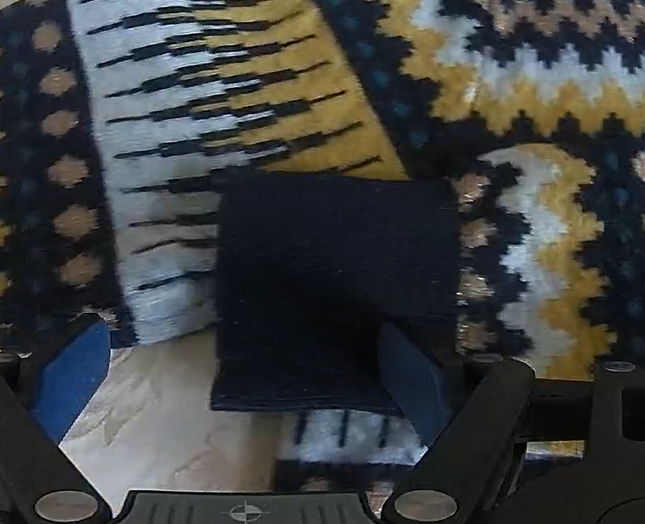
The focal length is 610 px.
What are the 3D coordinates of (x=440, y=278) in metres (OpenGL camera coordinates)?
(0.033, -0.005, -0.170)

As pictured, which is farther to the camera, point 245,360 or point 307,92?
point 307,92

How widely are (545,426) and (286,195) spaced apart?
0.103m

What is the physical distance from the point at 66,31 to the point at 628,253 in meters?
0.207

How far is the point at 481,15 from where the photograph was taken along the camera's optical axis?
0.668ft

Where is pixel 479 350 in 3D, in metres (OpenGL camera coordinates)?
(0.045, -0.026, -0.170)

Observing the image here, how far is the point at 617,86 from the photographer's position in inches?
7.75

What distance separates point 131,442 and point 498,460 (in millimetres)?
123

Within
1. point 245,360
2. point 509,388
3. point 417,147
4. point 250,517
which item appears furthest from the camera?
point 417,147

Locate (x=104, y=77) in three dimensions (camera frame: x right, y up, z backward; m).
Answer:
(-0.074, 0.062, -0.190)

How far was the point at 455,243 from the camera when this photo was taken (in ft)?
0.570

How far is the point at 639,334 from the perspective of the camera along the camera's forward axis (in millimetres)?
169

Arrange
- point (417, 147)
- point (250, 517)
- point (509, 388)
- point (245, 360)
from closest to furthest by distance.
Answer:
point (250, 517), point (509, 388), point (245, 360), point (417, 147)

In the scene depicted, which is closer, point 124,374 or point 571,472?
point 571,472

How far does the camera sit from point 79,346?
0.394 feet

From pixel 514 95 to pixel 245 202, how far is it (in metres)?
0.100

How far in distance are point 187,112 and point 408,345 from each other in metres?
0.109

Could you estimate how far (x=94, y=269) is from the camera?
17.4cm

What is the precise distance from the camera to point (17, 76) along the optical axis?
7.51 inches

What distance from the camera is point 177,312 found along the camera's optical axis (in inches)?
6.88

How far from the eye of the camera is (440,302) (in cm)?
16.9

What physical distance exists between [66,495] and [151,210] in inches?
5.02
